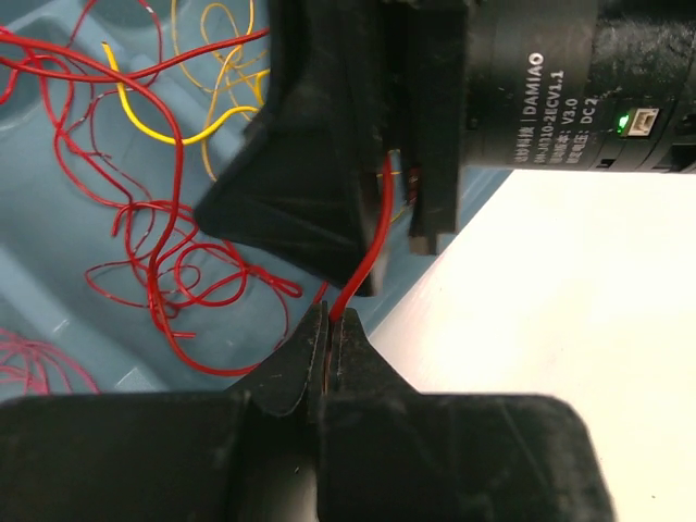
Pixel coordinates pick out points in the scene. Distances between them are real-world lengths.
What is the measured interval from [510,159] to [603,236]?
282mm

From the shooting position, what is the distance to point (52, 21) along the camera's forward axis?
0.26 metres

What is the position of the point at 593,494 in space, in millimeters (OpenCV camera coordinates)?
(17, 16, 30)

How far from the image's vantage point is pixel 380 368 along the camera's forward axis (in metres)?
0.09

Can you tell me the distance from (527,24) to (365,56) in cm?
4.3

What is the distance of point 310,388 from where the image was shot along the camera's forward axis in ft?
0.26

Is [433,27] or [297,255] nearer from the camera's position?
[433,27]

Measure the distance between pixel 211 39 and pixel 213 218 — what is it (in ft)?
0.78

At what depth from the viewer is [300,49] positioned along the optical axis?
0.09m

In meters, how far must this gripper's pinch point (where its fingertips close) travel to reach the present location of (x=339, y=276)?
0.01

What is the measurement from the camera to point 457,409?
0.111 feet

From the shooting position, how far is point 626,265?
34.1cm

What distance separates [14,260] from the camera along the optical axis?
20.0 centimetres

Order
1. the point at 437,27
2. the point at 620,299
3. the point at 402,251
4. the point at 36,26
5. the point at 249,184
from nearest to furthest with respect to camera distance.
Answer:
the point at 437,27
the point at 249,184
the point at 402,251
the point at 36,26
the point at 620,299

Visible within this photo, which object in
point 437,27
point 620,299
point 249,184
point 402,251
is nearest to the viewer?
point 437,27

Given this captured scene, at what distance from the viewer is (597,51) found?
0.09m

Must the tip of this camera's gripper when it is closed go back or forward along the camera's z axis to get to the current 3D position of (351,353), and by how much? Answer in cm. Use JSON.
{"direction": "back", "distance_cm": 5.1}

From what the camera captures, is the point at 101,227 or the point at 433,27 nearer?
the point at 433,27

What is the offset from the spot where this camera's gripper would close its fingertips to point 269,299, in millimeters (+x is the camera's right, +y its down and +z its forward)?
(-47, 5, 126)

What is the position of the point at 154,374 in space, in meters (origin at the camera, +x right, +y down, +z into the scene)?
(-0.102, 0.056, 0.220)

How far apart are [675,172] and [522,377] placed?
0.740ft

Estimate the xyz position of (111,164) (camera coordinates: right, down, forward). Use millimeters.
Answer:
(-163, -70, 287)

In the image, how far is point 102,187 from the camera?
0.929ft

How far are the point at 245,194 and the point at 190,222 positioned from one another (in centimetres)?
16.0

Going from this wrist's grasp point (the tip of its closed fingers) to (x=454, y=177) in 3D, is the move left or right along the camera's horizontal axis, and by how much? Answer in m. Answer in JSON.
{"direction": "right", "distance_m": 0.033}

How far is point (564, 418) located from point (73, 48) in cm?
33.5

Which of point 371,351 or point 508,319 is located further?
point 508,319
